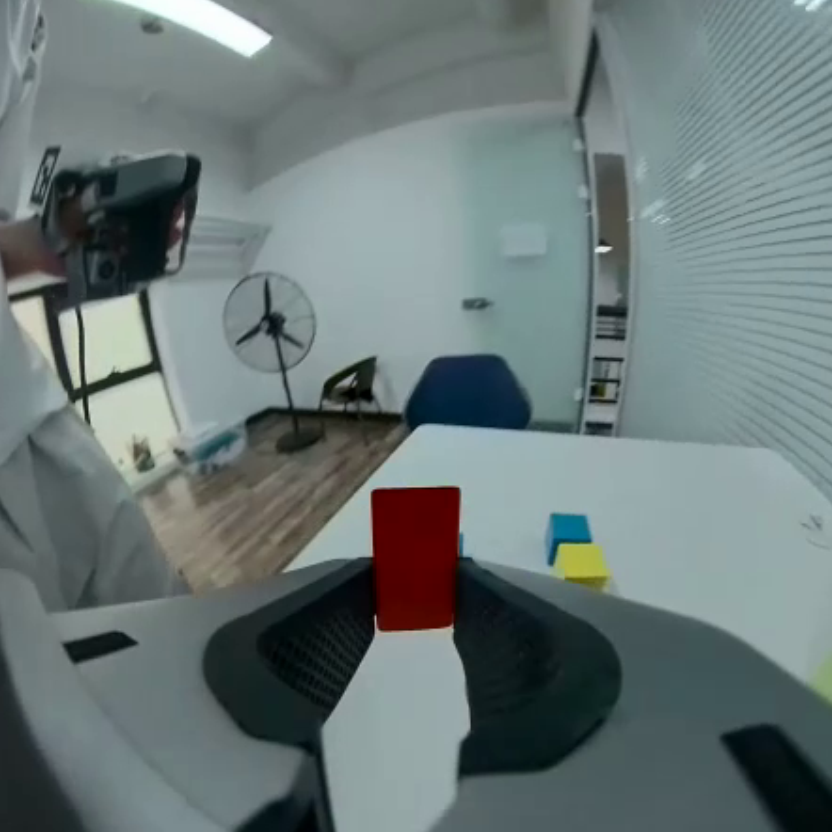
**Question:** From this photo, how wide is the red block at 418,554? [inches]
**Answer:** 1.2in

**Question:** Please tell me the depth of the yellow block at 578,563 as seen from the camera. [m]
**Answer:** 0.163m

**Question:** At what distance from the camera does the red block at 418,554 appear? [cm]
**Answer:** 9.9cm

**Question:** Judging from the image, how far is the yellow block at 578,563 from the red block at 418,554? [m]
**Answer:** 0.134m

